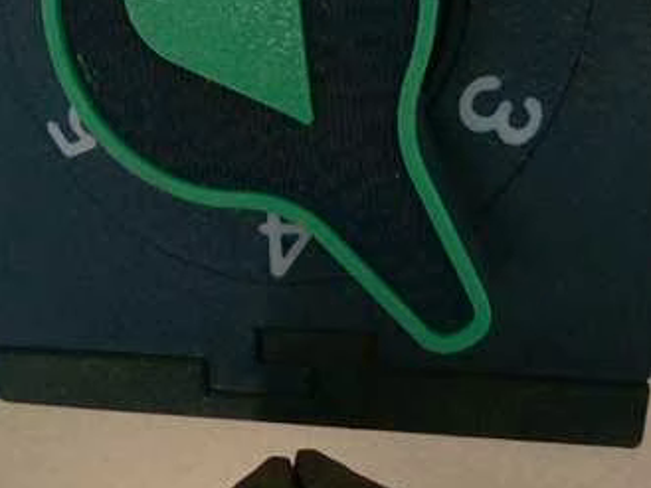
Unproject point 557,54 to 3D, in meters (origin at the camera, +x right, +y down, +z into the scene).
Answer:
(0.023, -0.019, 0.090)

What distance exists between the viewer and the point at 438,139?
3.69 inches

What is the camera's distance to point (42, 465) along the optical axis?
9.60 inches

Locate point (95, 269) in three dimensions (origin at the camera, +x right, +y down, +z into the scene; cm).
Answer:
(-3.0, 0.3, 10.7)

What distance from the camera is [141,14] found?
9.2cm

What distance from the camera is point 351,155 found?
94 mm

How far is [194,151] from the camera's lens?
9.7 cm

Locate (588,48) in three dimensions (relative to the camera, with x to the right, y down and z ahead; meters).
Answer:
(0.026, -0.019, 0.089)

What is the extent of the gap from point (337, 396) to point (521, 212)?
0.03m

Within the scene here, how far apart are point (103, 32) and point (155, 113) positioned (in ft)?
0.03

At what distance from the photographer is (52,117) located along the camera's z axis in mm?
100

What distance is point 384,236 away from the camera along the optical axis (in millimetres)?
97

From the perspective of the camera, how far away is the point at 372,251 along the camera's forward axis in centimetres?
9.8

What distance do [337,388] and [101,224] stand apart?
0.119 feet

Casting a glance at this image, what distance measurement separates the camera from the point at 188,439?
23.4cm
